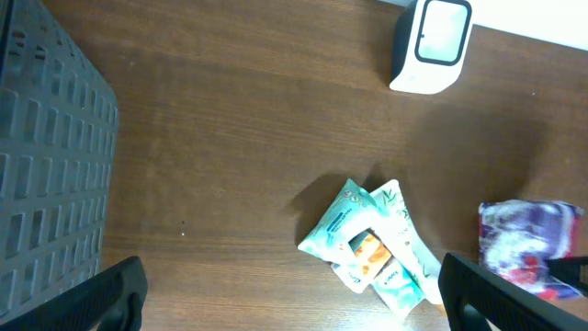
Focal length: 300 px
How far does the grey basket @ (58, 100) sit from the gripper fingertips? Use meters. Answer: 0.231 meters.
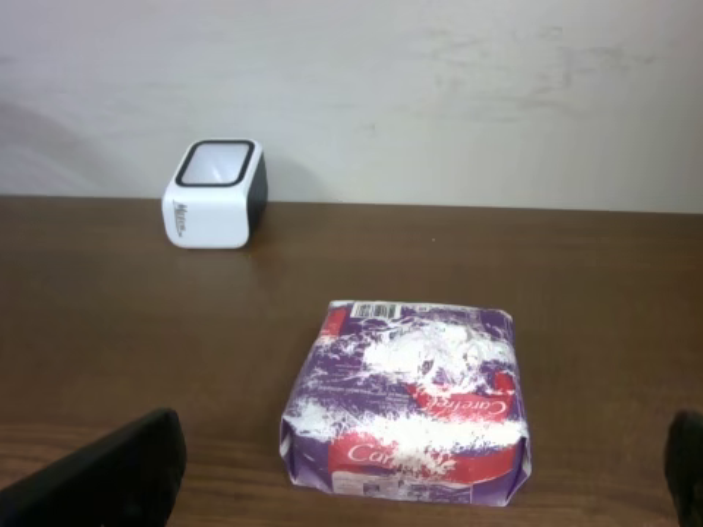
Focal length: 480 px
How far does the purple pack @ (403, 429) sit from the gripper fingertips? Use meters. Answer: 0.154 meters.
